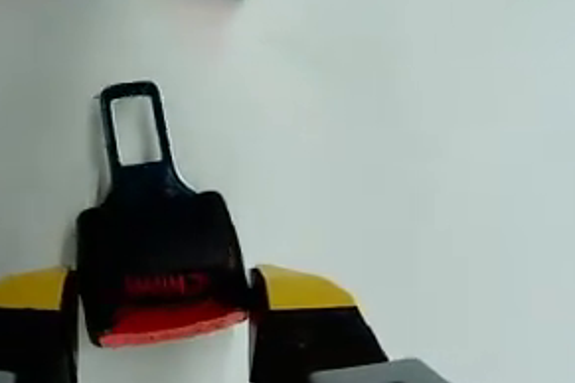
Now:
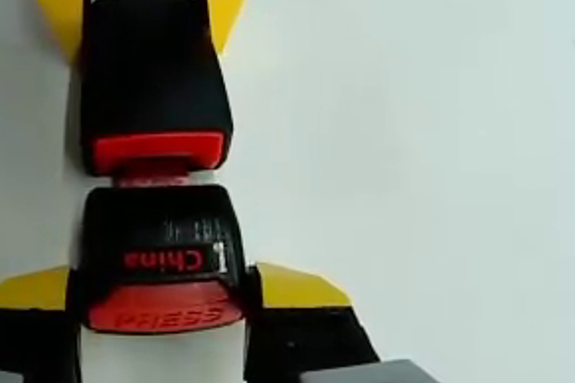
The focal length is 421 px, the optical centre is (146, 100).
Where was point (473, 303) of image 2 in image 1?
[443, 192]
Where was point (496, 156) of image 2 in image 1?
[486, 85]
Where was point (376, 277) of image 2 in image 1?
[362, 126]
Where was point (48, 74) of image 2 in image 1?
out of view
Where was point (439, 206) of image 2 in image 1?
[426, 96]
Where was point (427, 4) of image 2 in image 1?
out of view
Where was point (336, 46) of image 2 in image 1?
out of view
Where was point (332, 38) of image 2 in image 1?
out of view
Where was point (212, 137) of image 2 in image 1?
out of view
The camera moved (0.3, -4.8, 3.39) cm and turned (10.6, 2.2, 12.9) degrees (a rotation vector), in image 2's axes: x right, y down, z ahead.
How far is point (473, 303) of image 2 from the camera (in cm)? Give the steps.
In image 1: (443, 192)
Lens distortion: too large to triangulate
Estimated depth ≈ 12.7 cm
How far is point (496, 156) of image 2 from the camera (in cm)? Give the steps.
In image 1: (486, 85)
Lens distortion: too large to triangulate
Estimated depth ≈ 16.7 cm
